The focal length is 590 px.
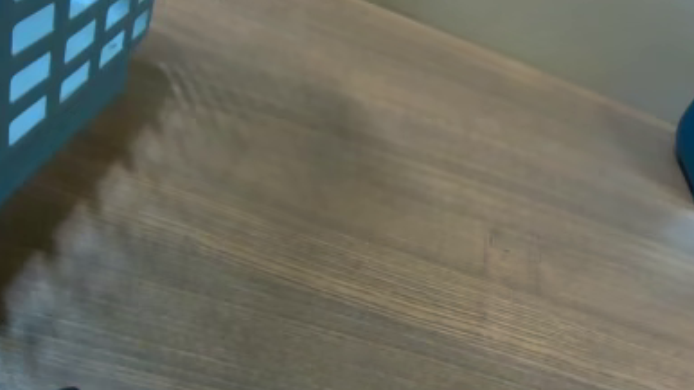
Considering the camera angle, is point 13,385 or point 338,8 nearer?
point 13,385

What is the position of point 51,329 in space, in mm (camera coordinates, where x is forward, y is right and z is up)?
(258, -121, -56)

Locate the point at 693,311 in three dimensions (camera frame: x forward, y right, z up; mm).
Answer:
(371, 238, -81)

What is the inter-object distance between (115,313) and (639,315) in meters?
0.303

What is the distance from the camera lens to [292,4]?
0.550 m

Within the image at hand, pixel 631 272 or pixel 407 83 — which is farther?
pixel 407 83

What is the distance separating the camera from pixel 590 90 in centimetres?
60.1

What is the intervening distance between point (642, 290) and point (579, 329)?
3.06 inches

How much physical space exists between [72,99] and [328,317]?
0.542 feet

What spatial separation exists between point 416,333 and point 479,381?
1.60 inches

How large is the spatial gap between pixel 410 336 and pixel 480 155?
19.5cm

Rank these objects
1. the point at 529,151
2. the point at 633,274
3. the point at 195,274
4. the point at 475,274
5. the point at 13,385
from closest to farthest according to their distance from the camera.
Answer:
the point at 13,385 → the point at 195,274 → the point at 475,274 → the point at 633,274 → the point at 529,151

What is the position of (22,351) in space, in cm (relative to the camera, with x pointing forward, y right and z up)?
(24.8, -12.7, -6.3)

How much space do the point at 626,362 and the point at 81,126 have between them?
0.340 metres

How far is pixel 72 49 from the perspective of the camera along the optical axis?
0.928 ft

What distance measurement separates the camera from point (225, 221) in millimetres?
328

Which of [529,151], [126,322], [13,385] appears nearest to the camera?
[13,385]

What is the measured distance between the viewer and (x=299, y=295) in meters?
0.302

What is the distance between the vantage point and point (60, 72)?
0.918ft

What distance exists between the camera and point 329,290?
0.310 metres

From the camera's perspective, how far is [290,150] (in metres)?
0.390

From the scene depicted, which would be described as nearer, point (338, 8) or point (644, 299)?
point (644, 299)

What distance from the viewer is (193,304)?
28.3cm
